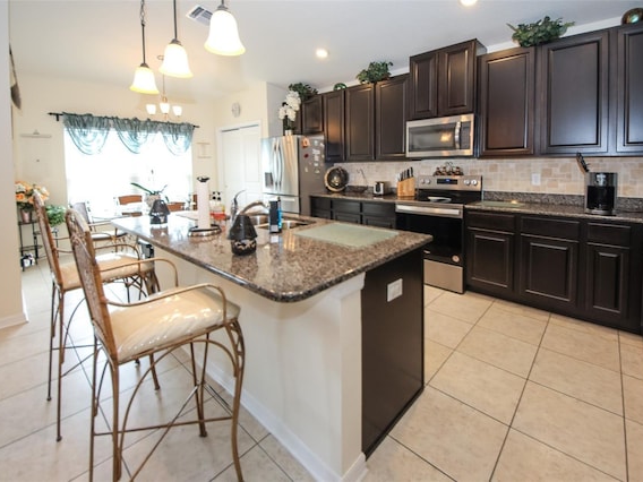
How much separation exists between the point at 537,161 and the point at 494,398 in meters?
2.50

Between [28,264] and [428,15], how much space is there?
18.6ft

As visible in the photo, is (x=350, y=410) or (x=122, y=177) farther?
(x=122, y=177)

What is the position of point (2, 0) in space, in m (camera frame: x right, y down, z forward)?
(-2.43, -1.84, 2.71)

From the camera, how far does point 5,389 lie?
2.10 m

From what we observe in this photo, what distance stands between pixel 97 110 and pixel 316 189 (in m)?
3.62

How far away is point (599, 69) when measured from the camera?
265cm

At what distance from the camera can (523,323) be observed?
2.78 m

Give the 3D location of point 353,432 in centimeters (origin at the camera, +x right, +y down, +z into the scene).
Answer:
(13, 78, 140)

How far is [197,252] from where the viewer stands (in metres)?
1.53

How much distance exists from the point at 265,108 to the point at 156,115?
2.07m

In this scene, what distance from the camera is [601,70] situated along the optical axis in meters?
2.64

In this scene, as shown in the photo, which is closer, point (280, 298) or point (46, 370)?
point (280, 298)

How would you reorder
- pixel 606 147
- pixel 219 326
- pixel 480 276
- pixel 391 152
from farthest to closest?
pixel 391 152 → pixel 480 276 → pixel 606 147 → pixel 219 326

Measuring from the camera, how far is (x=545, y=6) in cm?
276

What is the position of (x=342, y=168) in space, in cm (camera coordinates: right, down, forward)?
(32, -109, 514)

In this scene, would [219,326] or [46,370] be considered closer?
[219,326]

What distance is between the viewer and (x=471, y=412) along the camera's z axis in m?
1.80

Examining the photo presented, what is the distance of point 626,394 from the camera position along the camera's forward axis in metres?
1.89

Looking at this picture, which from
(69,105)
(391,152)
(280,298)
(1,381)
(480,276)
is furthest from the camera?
(69,105)

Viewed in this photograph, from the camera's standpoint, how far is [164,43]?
377 cm

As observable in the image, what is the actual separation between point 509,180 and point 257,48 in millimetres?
3073

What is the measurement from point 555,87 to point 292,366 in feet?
10.2
